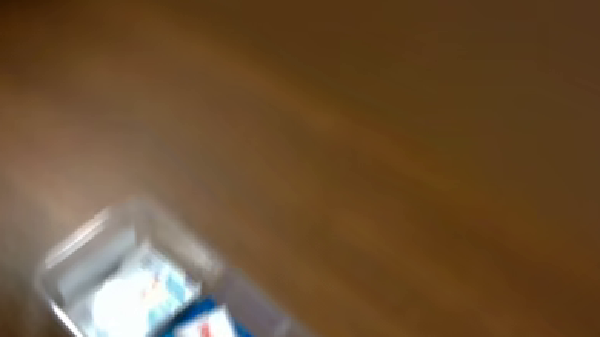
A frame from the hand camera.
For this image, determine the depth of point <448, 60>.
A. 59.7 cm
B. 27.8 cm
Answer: A
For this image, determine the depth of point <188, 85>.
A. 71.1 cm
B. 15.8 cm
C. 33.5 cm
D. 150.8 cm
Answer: A
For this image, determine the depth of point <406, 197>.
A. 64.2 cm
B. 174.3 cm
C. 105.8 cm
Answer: A
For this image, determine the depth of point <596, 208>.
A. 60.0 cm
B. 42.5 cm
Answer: A
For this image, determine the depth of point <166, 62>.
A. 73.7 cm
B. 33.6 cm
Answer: A
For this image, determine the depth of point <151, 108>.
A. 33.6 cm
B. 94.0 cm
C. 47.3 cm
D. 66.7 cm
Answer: D
